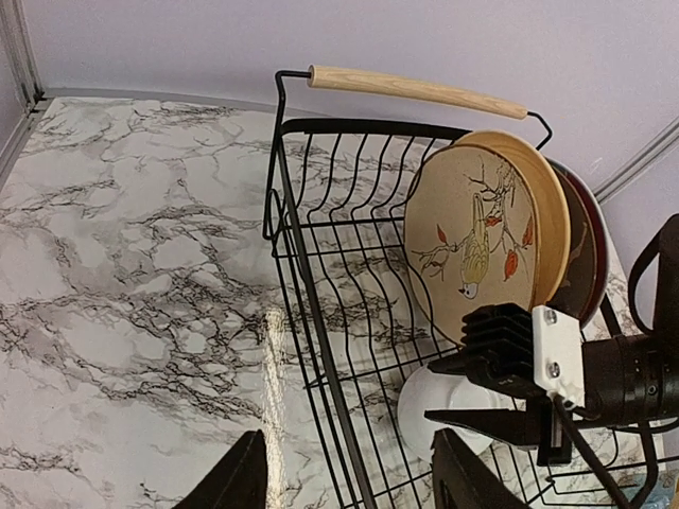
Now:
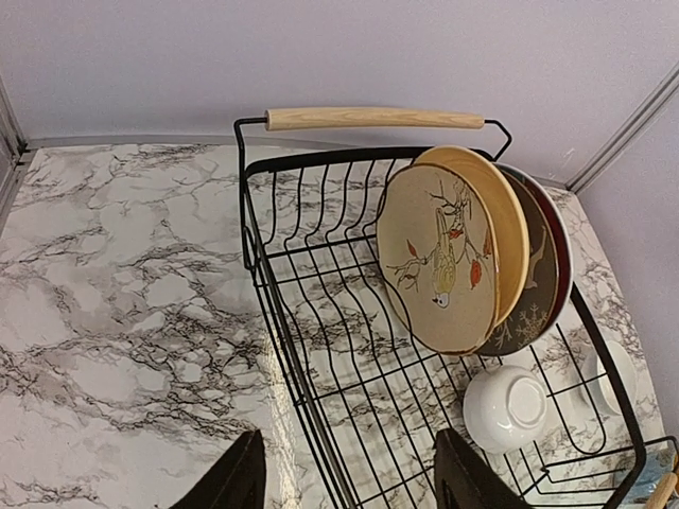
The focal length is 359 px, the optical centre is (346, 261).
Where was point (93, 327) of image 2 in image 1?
[93, 284]
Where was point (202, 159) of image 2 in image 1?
[226, 122]
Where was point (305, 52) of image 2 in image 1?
[346, 23]
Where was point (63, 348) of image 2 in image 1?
[58, 304]
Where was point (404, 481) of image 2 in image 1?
[412, 480]
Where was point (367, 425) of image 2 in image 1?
[377, 417]
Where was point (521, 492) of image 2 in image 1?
[526, 500]
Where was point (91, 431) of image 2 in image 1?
[79, 396]
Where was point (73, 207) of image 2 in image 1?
[86, 158]
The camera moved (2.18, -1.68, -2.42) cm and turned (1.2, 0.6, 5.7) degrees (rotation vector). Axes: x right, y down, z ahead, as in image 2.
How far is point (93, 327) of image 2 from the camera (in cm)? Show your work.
Match in image 1: (93, 284)
Lens distortion: too large to triangulate
Estimated depth ≈ 32.4 cm
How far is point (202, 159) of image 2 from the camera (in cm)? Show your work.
Match in image 1: (226, 122)
Lens distortion: too large to triangulate
Estimated depth ≈ 48.0 cm
